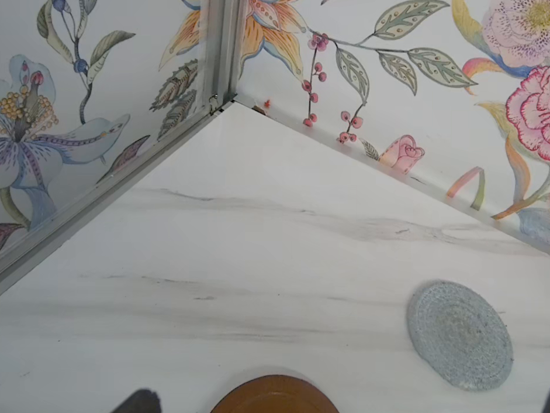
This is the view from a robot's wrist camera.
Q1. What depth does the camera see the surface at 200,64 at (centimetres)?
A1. ~55.8cm.

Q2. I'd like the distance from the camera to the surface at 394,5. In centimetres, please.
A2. ~43.6cm.

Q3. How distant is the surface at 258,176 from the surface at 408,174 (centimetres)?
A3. ~22.6cm.

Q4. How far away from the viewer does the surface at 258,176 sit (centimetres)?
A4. ~46.3cm.

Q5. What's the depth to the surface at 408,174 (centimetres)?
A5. ~54.5cm.

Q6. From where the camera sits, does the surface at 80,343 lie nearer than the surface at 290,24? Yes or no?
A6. Yes.

